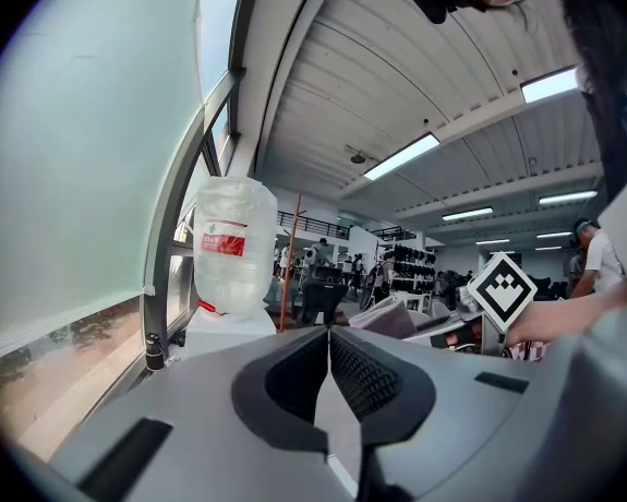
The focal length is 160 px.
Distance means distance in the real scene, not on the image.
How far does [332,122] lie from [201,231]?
7.107ft

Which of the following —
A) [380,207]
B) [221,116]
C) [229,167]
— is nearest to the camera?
[221,116]

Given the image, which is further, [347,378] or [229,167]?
[229,167]

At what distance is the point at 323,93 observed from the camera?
4.563 feet

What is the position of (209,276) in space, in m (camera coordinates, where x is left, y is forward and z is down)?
(0.320, 0.469, 0.081)

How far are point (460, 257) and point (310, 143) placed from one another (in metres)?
5.129

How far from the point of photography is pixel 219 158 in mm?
1684

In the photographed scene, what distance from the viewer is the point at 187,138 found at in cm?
78.3

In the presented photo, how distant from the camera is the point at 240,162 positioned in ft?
5.981

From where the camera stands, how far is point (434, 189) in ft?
9.125

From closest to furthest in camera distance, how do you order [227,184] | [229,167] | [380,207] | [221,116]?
[227,184] → [221,116] → [229,167] → [380,207]

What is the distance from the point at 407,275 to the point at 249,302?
13.785 ft

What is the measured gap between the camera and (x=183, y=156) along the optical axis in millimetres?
783

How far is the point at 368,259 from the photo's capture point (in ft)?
13.704

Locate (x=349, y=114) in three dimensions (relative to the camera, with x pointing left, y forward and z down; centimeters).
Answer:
(-41.5, 162.2, -167.6)

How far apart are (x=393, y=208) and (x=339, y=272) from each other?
329.9 cm

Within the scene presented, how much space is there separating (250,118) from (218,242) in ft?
6.303

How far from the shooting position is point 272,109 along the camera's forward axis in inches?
58.98

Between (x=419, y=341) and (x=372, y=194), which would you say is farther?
(x=372, y=194)

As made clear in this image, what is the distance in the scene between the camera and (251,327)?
507 millimetres

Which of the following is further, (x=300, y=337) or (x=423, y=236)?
(x=423, y=236)

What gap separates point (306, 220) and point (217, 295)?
3.982m

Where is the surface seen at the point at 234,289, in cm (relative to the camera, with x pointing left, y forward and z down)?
(24.6, 49.0, 12.2)
